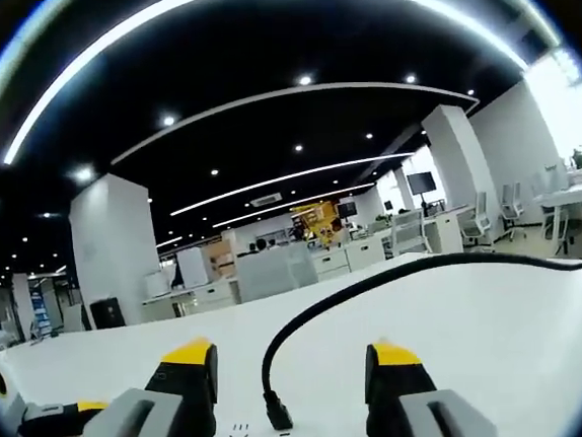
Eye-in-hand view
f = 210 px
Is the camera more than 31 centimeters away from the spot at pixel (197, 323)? yes
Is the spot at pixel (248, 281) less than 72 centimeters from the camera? no
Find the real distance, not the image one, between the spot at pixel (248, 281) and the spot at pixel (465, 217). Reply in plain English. Just about 288 centimeters.
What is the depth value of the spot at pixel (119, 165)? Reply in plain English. I'd estimate 259 centimeters.
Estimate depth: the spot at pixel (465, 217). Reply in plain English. Estimated at 223 centimeters.
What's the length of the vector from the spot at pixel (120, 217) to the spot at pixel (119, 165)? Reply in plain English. About 108 centimeters apart.
